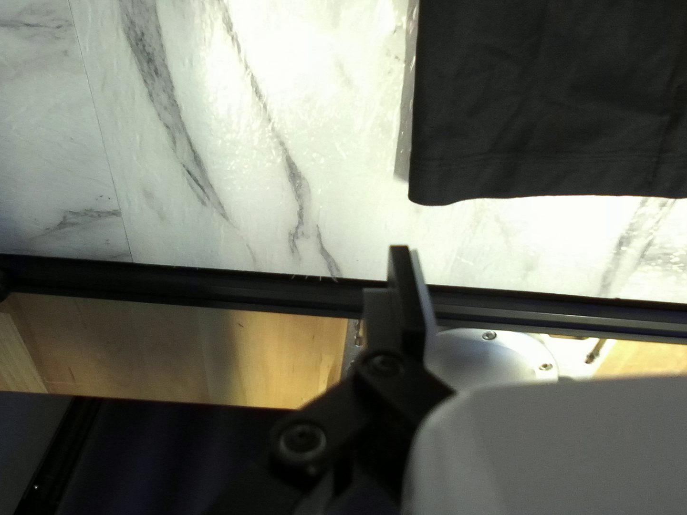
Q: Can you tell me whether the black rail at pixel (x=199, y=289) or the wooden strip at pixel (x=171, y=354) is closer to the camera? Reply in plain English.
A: The black rail, by the look of it.
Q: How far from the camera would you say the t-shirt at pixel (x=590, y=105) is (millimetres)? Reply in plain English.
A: 245 millimeters or so.
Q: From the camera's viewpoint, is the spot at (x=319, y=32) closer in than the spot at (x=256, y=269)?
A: Yes
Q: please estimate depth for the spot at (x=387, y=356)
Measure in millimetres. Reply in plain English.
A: The spot at (x=387, y=356) sits about 110 millimeters away.
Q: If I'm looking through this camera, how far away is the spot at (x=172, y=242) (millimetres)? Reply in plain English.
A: 311 millimeters, roughly.
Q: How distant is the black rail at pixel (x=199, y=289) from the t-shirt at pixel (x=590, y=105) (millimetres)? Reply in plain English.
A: I'd say 235 millimeters.
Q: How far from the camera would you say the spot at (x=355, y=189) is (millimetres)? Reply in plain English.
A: Depth: 285 millimeters.
